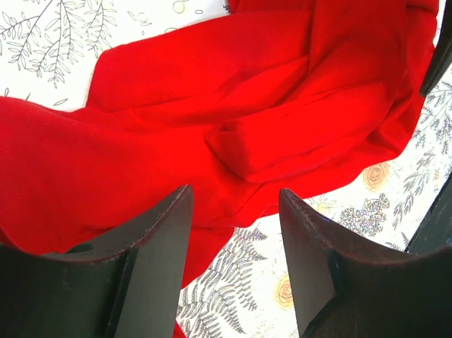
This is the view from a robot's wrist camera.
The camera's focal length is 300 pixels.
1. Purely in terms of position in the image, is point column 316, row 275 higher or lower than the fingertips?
Lower
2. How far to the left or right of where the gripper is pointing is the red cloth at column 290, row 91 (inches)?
1.5 inches to the right
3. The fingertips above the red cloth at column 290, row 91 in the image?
Nope
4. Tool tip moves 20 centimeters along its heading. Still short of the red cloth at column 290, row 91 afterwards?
Nope
